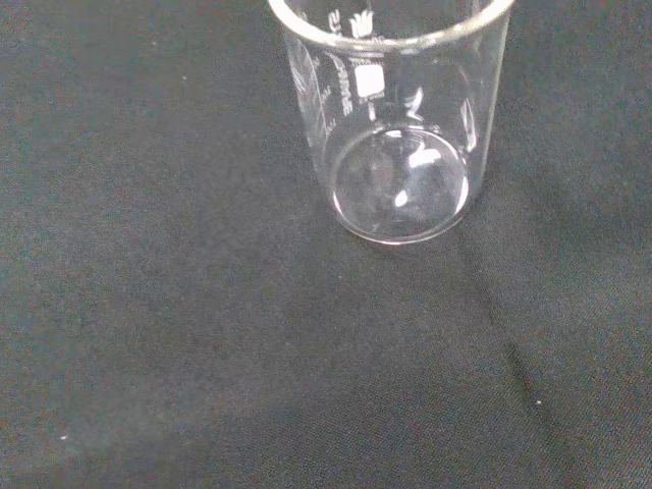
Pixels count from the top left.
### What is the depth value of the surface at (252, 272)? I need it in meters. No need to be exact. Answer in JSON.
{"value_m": 0.26}

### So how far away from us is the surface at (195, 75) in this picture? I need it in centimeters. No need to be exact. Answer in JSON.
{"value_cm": 33}

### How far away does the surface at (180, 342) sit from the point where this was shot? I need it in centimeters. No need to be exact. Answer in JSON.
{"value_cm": 25}

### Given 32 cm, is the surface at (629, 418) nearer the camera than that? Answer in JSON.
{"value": true}

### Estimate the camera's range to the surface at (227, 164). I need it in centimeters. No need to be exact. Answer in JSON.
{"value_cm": 30}

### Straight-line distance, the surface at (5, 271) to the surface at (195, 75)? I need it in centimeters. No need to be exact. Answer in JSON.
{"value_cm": 14}

